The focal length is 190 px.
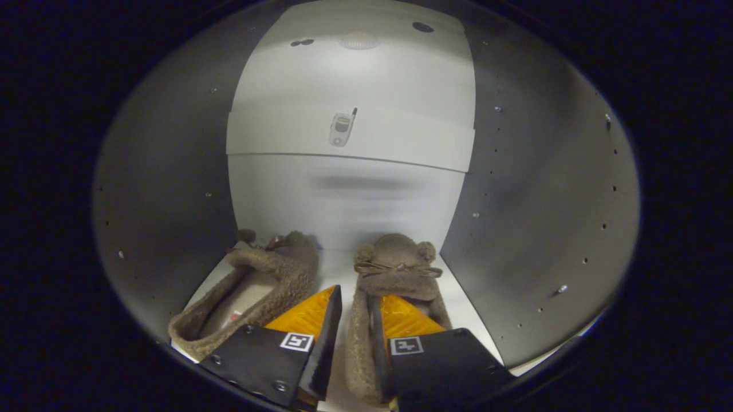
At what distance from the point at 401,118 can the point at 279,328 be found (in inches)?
10.11

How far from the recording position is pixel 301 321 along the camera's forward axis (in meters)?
0.09

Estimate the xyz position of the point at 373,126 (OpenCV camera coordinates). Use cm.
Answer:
(0.3, -12.1, 20.5)

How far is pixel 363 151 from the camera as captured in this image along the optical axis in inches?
8.56

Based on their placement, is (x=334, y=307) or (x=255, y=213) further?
(x=255, y=213)

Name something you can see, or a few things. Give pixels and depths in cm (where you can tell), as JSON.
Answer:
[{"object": "open shoe cabinet", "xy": [532, 229]}, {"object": "white bottom shelf", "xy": [461, 308], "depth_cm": 17.6}, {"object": "small flip phone", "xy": [341, 129], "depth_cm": 20.3}]

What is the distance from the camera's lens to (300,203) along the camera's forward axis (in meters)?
0.24

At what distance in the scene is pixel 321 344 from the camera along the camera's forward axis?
2.55 inches

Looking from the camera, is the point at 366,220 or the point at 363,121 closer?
the point at 363,121

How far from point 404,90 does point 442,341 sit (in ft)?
0.91

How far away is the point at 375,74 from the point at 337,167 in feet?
0.51

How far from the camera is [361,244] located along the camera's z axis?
0.28 m

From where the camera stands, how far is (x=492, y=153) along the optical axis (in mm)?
176

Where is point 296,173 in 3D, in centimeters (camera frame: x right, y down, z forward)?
(-9.4, -6.0, 22.3)

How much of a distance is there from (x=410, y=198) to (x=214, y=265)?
0.30 metres

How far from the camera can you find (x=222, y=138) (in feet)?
0.57

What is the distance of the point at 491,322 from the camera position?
136 mm
